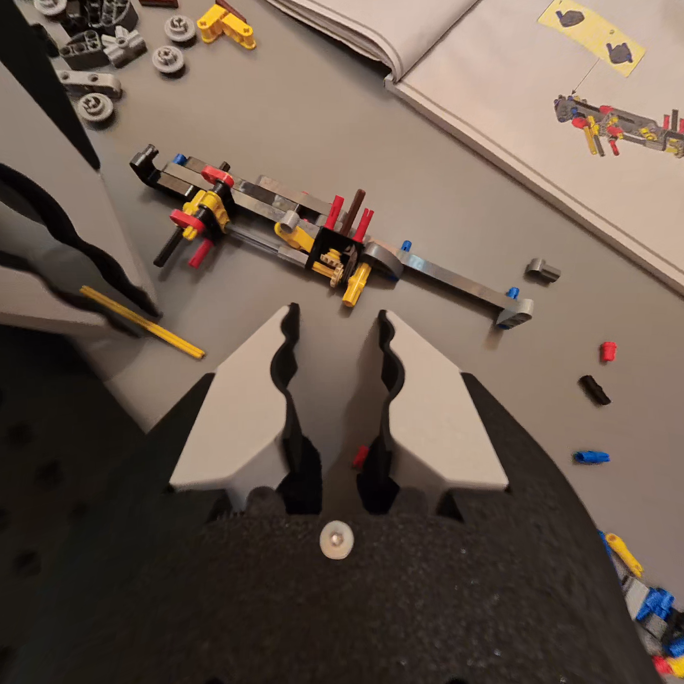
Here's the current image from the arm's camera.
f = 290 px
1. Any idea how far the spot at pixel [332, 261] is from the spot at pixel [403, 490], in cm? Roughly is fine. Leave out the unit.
11
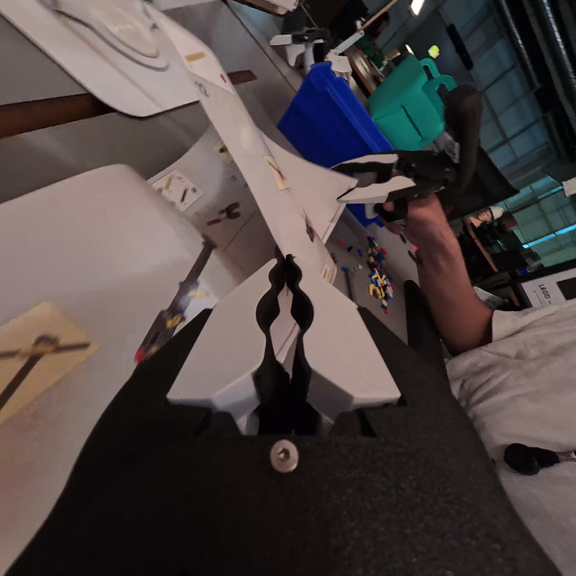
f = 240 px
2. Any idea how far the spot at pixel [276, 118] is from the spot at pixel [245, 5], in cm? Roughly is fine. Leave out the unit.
43
